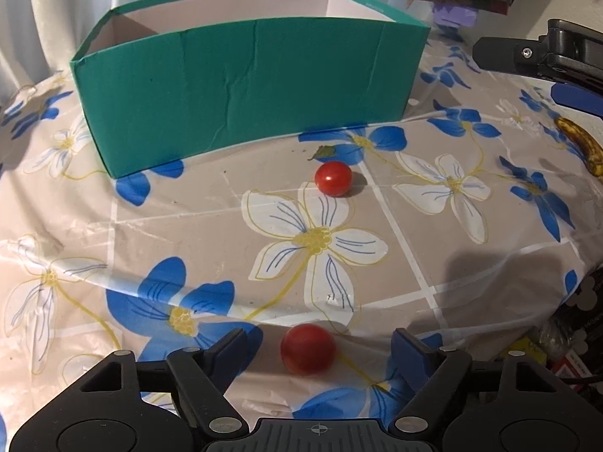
need width of the cherry tomato at (306, 347)
about 1.1 inches
which is nearer, the teal box or the cherry tomato at (306, 347)
the cherry tomato
